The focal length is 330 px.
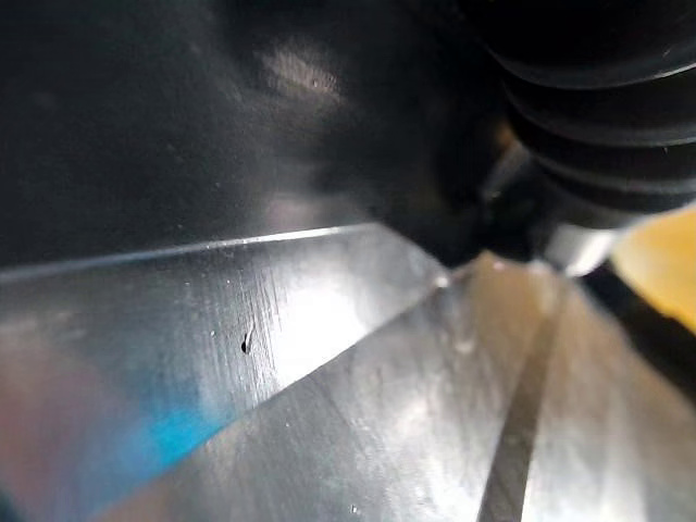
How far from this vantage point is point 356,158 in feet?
0.332

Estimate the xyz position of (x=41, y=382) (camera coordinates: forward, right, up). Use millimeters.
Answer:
(60, -58, -20)

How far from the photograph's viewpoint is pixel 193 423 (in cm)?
7.0

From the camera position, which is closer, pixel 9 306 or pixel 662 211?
pixel 9 306

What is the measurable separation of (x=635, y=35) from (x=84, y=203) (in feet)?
0.357

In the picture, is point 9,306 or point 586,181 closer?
point 9,306

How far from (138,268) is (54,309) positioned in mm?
16

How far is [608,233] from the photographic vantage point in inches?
4.33

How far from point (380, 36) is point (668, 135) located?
0.064 m

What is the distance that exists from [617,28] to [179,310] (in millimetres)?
100

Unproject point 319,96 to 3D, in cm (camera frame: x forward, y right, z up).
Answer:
(8.4, -1.0, 4.4)

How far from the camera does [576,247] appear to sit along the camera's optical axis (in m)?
0.119

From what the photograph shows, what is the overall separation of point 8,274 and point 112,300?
0.080 feet

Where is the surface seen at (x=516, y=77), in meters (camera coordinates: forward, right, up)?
(0.077, 0.036, 0.045)

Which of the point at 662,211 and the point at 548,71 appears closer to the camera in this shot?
the point at 548,71

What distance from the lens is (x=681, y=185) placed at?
79 millimetres

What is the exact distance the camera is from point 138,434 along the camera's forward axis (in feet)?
0.212

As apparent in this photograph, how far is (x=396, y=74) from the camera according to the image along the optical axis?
9.0 cm

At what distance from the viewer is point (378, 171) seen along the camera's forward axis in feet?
0.358

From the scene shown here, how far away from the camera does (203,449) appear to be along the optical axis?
0.080 meters

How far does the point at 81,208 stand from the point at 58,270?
0.014m
